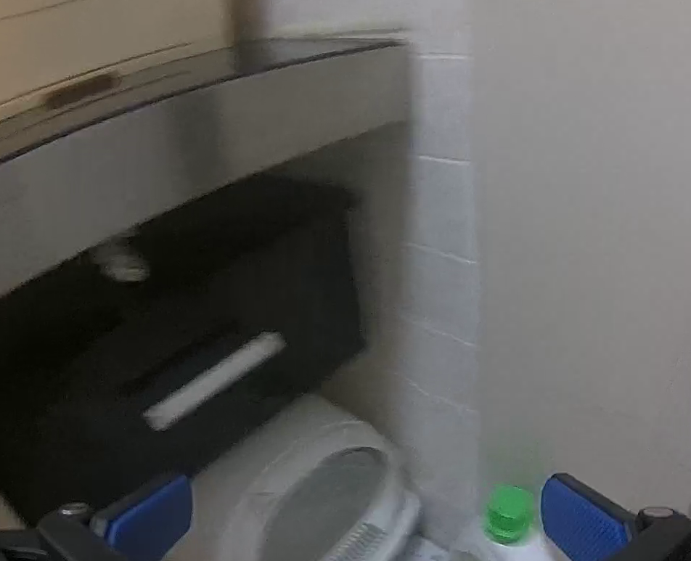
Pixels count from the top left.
Depth reading at point column 498, row 218?
A. 8.6 in
B. 18.1 in
C. 4.1 in
D. 1.9 in
B
Tell me the distance between the camera and point column 135, row 195.
A. 12.4 in
B. 6.1 in
C. 25.3 in
D. 3.0 in
A
How far off is point column 333, row 475 from whoever took this picture?
A. 72.7 in
B. 14.7 in
C. 25.1 in
D. 42.7 in
C
Which is the more faraway one, point column 642, row 27 or point column 356, row 226?
A. point column 642, row 27
B. point column 356, row 226
B
Can you tell me whether point column 276, row 341 or point column 465, row 192 is closer to the camera?
A. point column 465, row 192
B. point column 276, row 341
A
